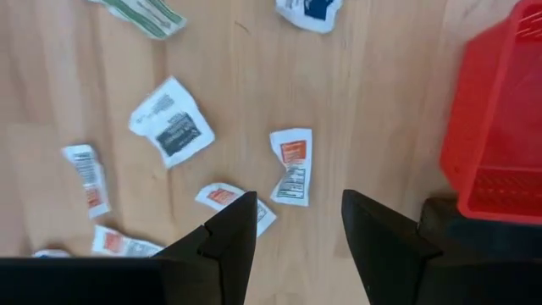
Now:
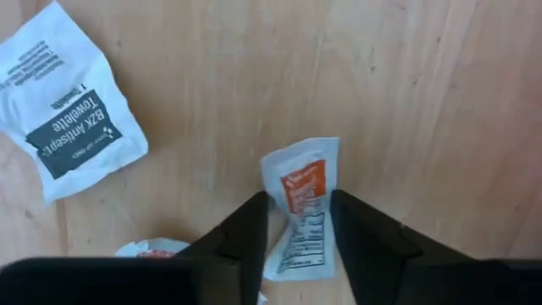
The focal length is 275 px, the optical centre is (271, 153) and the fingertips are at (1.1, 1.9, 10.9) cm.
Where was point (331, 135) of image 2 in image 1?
[307, 126]
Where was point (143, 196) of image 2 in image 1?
[211, 163]
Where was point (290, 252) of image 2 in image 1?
[284, 187]
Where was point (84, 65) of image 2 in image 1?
[183, 102]
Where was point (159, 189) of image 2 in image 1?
[219, 158]
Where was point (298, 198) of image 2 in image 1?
[288, 155]
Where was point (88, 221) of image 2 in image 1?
[183, 179]
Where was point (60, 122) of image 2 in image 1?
[172, 129]
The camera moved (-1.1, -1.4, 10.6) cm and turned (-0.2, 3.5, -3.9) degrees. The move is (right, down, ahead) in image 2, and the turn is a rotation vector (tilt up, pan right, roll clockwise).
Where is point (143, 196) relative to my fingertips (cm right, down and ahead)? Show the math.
In image 1: (211, 163)
Lens distortion: small
Without the rotation = (211, 163) rotated by (0.2, -3.5, 3.9) degrees = (193, 157)
Disparity in x = 193 − 143 = 50 px
Pixels from centre = 193 − 271 = -78 px
Depth = (focal length × move right − pixels from centre × move ahead) / disparity = (275 × (-1.1) − (-78) × 10.6) / 50 = (-302.5 − (-826.8)) / 50 = 524.3 / 50 = 10.5 cm
Right of the camera = (x − centre x) × depth / focal length = (143 − 271) × 10.5 / 275 = -4.9 cm
Down from the camera = (y − centre y) × depth / focal length = (196 − 153) × 10.5 / 275 = 1.6 cm
From the fingertips = (right, down, depth) − fingertips = (-4.9, 1.6, 10.5) − (1.1, 1.9, 10.9) = (-6.0, -0.3, -0.4) cm
If I closed now, would that point be between the fingertips? no
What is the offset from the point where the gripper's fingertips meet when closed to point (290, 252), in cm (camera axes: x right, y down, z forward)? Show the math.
In image 1: (284, 187)
Lens distortion: small
Without the rotation = (284, 187) rotated by (0.2, -3.5, 3.9) degrees = (265, 186)
Disparity in y = 186 − 252 = -66 px
Pixels from centre = 186 − 153 = 33 px
Depth = (focal length × move down − pixels from centre × move ahead) / disparity = (275 × (-1.4) − 33 × 10.6) / (-66) = (-385 − 349.8) / (-66) = -734.8 / (-66) = 11.1 cm
Right of the camera = (x − centre x) × depth / focal length = (290 − 271) × 11.1 / 275 = 0.8 cm
Down from the camera = (y − centre y) × depth / focal length = (252 − 153) × 11.1 / 275 = 4.0 cm
From the fingertips = (right, down, depth) − fingertips = (0.8, 4.0, 11.1) − (1.1, 1.9, 10.9) = (-0.3, 2.1, 0.2) cm
If I closed now, would that point be between the fingertips? no
